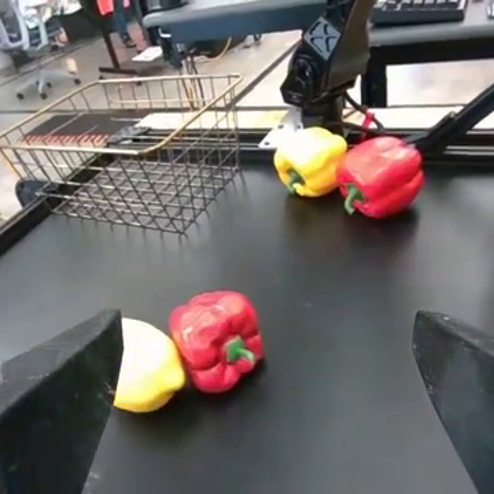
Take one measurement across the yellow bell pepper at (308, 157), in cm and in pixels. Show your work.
True size ~ 8.3 cm
Edge pixels: (298, 195), (317, 126)
Size in the image = sqrt((317 - 298)**2 + (195 - 126)**2) = 72 px
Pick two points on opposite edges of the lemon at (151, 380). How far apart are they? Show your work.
True size ~ 6.0 cm
Edge pixels: (149, 412), (156, 329)
Size in the image = sqrt((156 - 149)**2 + (412 - 329)**2) = 83 px
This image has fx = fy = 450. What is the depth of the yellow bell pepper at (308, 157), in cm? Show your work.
Distance = focal length * true size / size in the image = 450 * 8.3 / 72 = 51.9 cm
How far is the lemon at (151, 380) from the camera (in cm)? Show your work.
Distance = focal length * true size / size in the image = 450 * 6.0 / 83 = 32.5 cm
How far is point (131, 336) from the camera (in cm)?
33.7
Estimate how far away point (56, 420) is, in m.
0.074
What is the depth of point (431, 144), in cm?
52.5
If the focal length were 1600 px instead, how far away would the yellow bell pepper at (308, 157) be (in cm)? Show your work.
Distance = focal length * true size / size in the image = 1600 * 8.3 / 72 = 184.4 cm
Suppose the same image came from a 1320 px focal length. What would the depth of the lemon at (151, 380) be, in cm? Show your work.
Distance = focal length * true size / size in the image = 1320 * 6.0 / 83 = 95.4 cm
